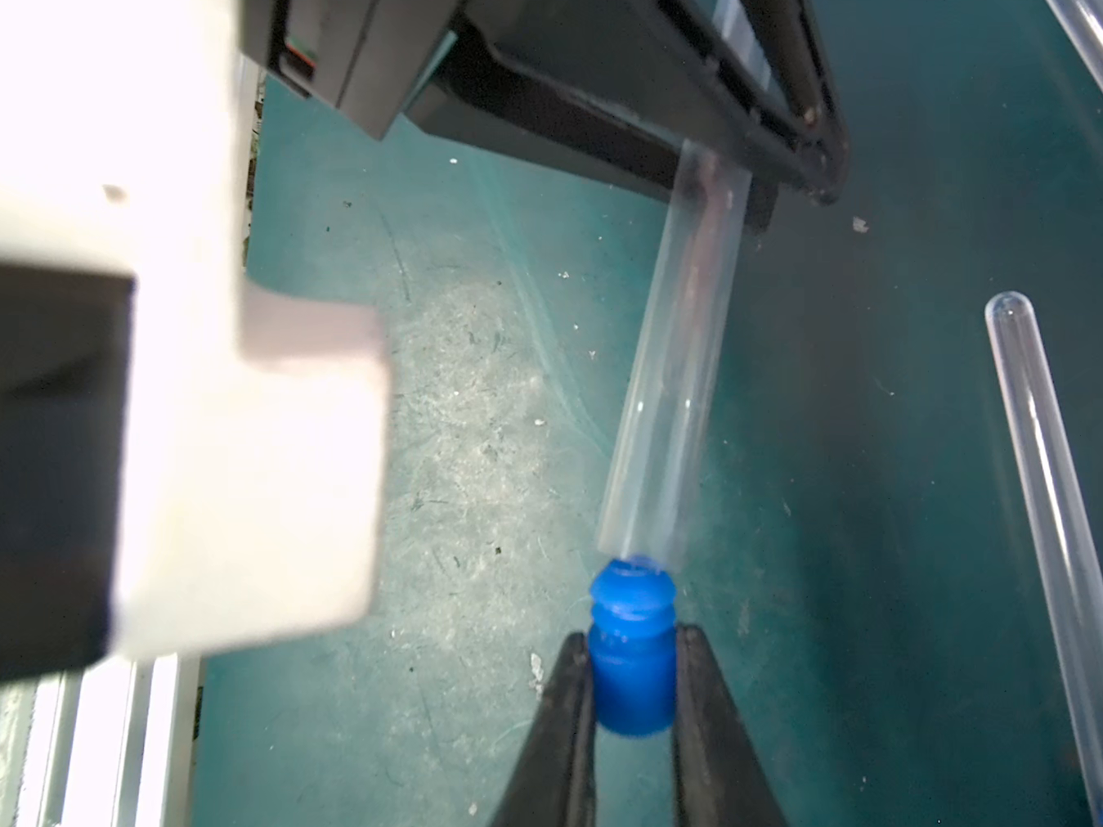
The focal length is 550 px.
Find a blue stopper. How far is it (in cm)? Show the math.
Pixel: (629, 634)
Opposite edges: (589, 647), (675, 647)
Size in the image = 675 - 589 = 86 px
Actual size: about 1.4 cm
Depth = focal length * actual size / size in the image = 550 * 1.4 / 86 = 9.0 cm
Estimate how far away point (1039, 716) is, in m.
0.17
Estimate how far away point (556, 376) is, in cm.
21.2
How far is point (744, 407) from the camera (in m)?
0.20
